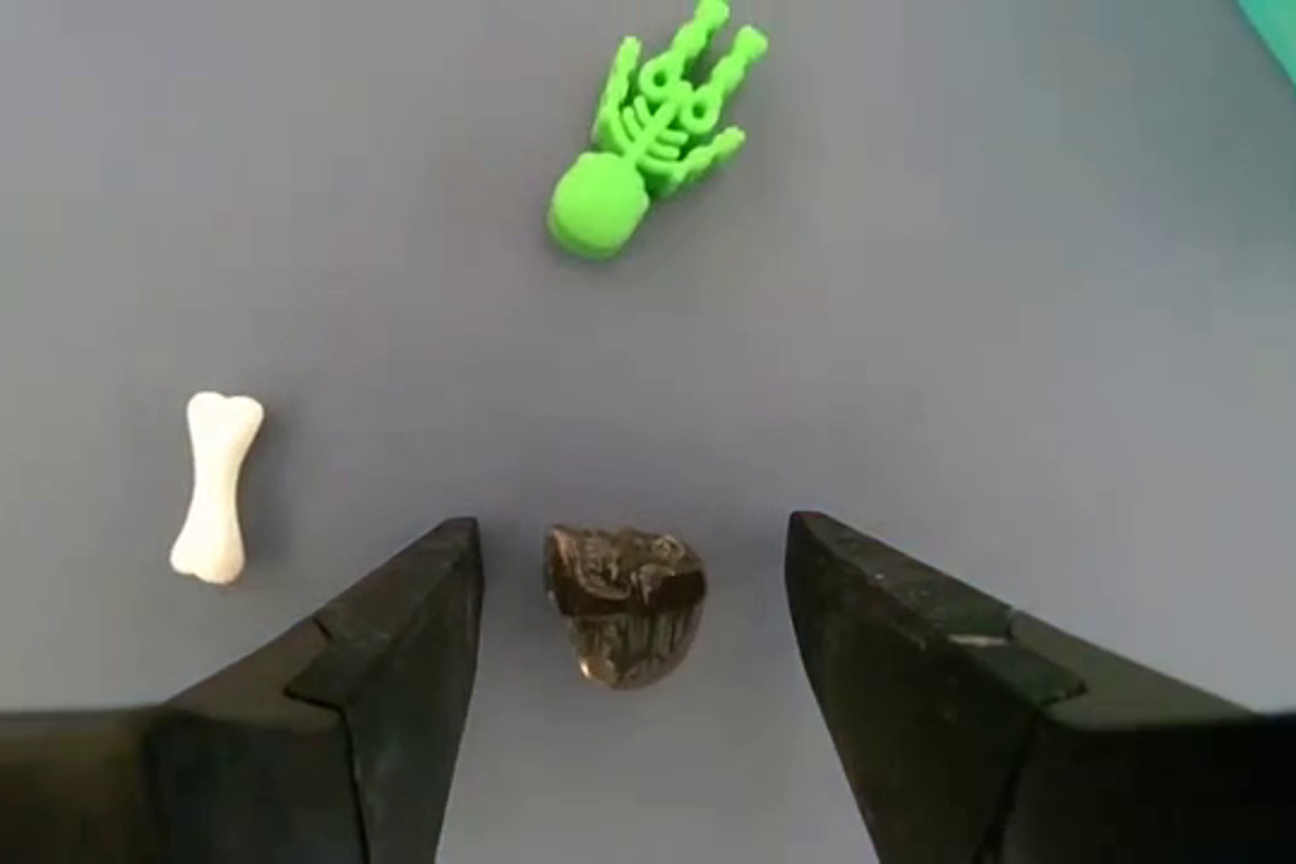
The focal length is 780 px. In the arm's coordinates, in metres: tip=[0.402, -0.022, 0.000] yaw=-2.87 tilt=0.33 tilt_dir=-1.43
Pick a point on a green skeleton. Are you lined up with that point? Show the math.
Green skeleton: at (658, 133)
Where the gripper would land: (630, 564)
Error right in the picture ≈ 0.002 m
Error up in the picture ≈ 0.056 m
Picture right, in the arm's axes = (cos(yaw), sin(yaw)) = (cos(-2.87), sin(-2.87)) = (-0.963, -0.268)
Picture up, in the arm's axes = (-sin(yaw), cos(yaw)) = (0.268, -0.963)
Move = error right · picture right + error up · picture up = 0.002 · (-0.963, -0.268) + 0.056 · (0.268, -0.963) = (0.013, -0.054) m
Goal = tip + move = (0.402, -0.022) + (0.013, -0.054) = (0.415, -0.076) m
Distance to move = √(0.013² + (-0.054)²) = 0.056 m
Lined up (within 0.02 m)? 0.056 ≥ 0.02, so no
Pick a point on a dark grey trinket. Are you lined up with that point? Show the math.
Dark grey trinket: at (627, 598)
Where the gripper would land: (630, 564)
Error right in the picture ≈ -0.001 m
Error up in the picture ≈ -0.002 m
Picture right, in the arm's axes = (cos(yaw), sin(yaw)) = (cos(-2.87), sin(-2.87)) = (-0.963, -0.268)
Picture up, in the arm's axes = (-sin(yaw), cos(yaw)) = (0.268, -0.963)
Move = error right · picture right + error up · picture up = -0.001 · (-0.963, -0.268) + (-0.002) · (0.268, -0.963) = (0.000, 0.002) m
Goal = tip + move = (0.402, -0.022) + (0.000, 0.002) = (0.402, -0.020) m
Distance to move = √(0.000² + 0.002²) = 0.002 m
Lined up (within 0.02 m)? 0.002 < 0.02, so yes
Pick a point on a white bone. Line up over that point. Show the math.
White bone: at (214, 488)
Where the gripper would land: (630, 564)
Error right in the picture ≈ -0.055 m
Error up in the picture ≈ 0.012 m
Picture right, in the arm's axes = (cos(yaw), sin(yaw)) = (cos(-2.87), sin(-2.87)) = (-0.963, -0.268)
Picture up, in the arm's axes = (-sin(yaw), cos(yaw)) = (0.268, -0.963)
Move = error right · picture right + error up · picture up = -0.055 · (-0.963, -0.268) + 0.012 · (0.268, -0.963) = (0.056, 0.003) m
Goal = tip + move = (0.402, -0.022) + (0.056, 0.003) = (0.458, -0.019) m
Distance to move = √(0.056² + 0.003²) = 0.056 m
Already lined up (within 0.02 m)? 0.056 ≥ 0.02, so no
